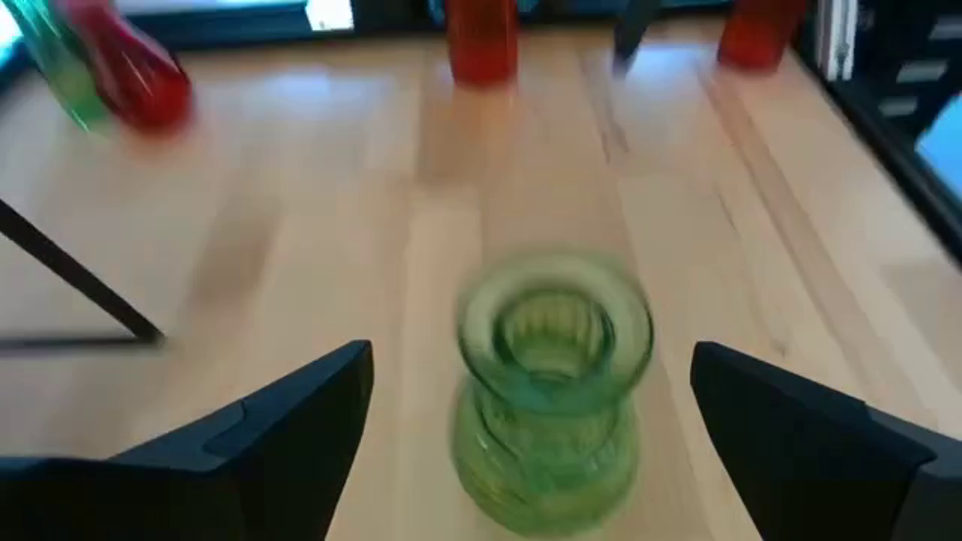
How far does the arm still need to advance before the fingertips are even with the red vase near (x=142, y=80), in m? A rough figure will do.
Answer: 0.31
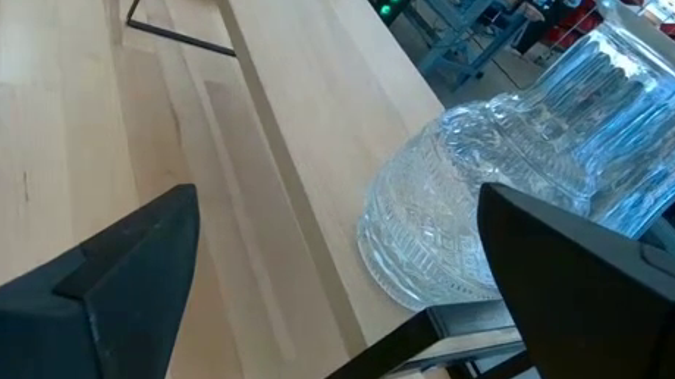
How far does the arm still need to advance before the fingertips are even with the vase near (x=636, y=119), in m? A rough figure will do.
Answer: 0.06
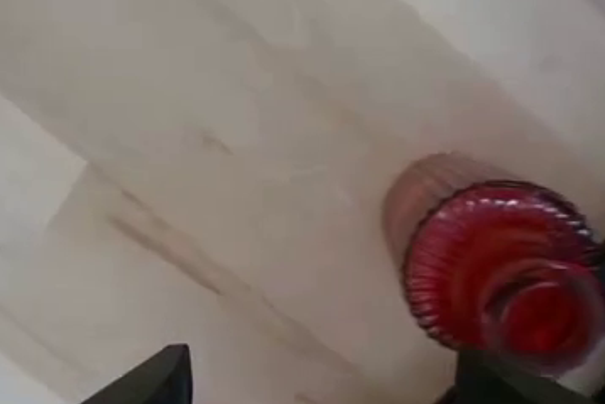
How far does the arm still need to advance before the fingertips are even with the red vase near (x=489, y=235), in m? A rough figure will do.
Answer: 0.05
